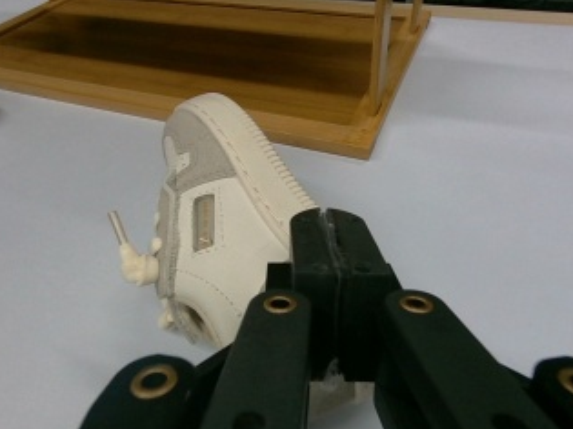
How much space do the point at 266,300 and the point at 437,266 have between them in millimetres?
148

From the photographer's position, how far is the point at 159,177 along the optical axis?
26.1 centimetres

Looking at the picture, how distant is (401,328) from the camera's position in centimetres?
6.4

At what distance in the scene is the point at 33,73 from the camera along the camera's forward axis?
0.360 metres

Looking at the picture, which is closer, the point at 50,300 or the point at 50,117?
the point at 50,300

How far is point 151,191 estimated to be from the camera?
25.2cm

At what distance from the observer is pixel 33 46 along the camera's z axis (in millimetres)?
415

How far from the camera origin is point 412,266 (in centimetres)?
19.8

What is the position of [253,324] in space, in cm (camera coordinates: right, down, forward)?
(-0.5, 1.8, 6.5)

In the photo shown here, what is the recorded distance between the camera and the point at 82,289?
0.205m

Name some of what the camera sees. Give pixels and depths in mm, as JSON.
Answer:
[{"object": "three-tier bamboo shoe rack", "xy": [204, 62], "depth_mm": 357}]

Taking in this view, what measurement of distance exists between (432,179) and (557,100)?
5.07 inches

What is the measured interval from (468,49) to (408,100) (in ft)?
0.320

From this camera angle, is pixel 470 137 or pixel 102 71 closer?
pixel 470 137

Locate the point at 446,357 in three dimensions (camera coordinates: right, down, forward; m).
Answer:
(0.023, 0.021, 0.057)

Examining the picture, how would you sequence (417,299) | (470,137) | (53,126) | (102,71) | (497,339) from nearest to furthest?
1. (417,299)
2. (497,339)
3. (470,137)
4. (53,126)
5. (102,71)

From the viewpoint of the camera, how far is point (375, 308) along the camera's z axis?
0.077 m

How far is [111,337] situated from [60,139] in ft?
0.614
